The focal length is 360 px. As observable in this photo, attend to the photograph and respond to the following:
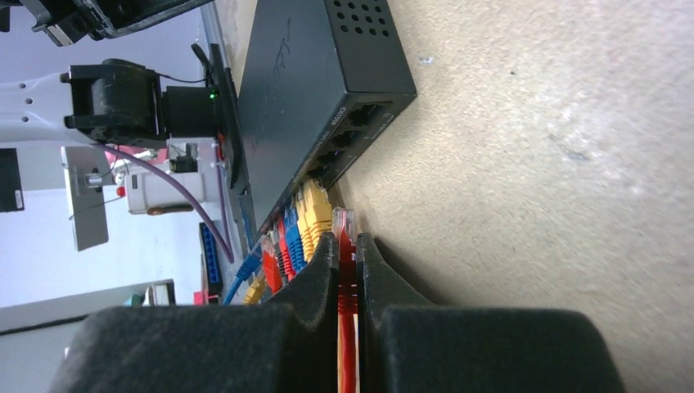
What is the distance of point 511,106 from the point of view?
0.083 m

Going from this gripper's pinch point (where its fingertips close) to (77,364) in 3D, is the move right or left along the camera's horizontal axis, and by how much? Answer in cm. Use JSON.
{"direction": "left", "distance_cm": 2.2}

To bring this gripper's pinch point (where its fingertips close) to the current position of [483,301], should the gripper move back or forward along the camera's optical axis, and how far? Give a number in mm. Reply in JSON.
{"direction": "back", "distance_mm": 51}

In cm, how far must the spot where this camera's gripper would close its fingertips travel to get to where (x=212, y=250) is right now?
63.4

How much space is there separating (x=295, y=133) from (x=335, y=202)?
0.046 metres

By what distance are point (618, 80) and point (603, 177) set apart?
0.057 feet

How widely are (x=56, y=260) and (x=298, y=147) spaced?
3.019 meters

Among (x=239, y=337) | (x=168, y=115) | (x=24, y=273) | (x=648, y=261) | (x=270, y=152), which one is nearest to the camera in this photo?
(x=239, y=337)

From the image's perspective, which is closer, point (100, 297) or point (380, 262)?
point (380, 262)

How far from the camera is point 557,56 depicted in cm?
7.1

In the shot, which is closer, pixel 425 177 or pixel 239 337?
pixel 239 337

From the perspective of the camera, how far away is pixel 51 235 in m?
2.385

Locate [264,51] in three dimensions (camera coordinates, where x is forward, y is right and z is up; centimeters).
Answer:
(17.8, -4.5, 7.5)

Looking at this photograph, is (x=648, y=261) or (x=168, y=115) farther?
(x=168, y=115)

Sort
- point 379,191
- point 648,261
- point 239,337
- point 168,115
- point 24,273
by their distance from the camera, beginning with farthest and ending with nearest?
point 24,273
point 168,115
point 379,191
point 648,261
point 239,337

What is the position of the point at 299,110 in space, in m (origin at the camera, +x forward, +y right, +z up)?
(0.138, -0.021, 0.035)

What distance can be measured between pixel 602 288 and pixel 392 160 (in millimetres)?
77

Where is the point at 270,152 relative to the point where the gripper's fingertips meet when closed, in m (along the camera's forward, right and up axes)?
(0.037, -0.041, 0.051)

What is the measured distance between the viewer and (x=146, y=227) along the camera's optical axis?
8.434ft

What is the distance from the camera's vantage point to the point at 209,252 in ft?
2.327

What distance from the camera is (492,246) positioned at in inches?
3.63

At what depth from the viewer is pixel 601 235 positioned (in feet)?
0.221

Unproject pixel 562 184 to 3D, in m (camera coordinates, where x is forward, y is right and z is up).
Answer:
(0.074, 0.044, 0.003)

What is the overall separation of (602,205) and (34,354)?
3361 millimetres

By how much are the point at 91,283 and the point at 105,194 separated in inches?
59.85

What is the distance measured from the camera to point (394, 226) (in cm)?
13.3

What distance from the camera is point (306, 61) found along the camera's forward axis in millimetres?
127
